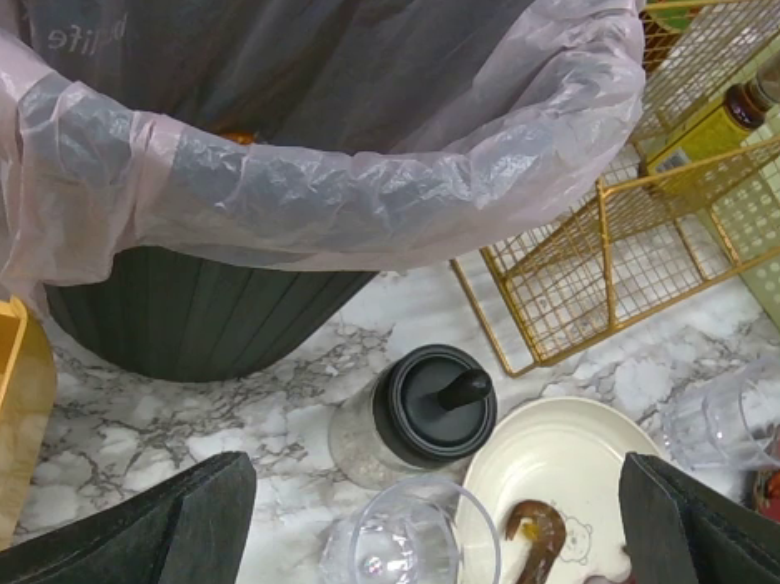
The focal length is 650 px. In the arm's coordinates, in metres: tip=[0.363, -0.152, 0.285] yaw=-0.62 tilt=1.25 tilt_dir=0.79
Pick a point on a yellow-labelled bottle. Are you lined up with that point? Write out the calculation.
Yellow-labelled bottle: at (727, 125)
Spot straight below the gripper: (247, 558)
Gap right in the image ≈ 0.284 m
Gap up in the image ≈ 0.307 m
Image right, in the arm's axes = (cos(yaw), sin(yaw)) = (cos(-0.62), sin(-0.62)) = (0.814, -0.581)
Image up, in the arm's axes = (-sin(yaw), cos(yaw)) = (0.581, 0.814)
Move = gap right · image right + gap up · image up = 0.284 · (0.814, -0.581) + 0.307 · (0.581, 0.814) = (0.410, 0.085) m
Target = tip + move = (0.363, -0.152) + (0.410, 0.085) = (0.773, -0.067) m
Distance to move = √(0.410² + 0.085²) = 0.419 m
Lined up (within 0.02 m)? 0.419 ≥ 0.02, so no
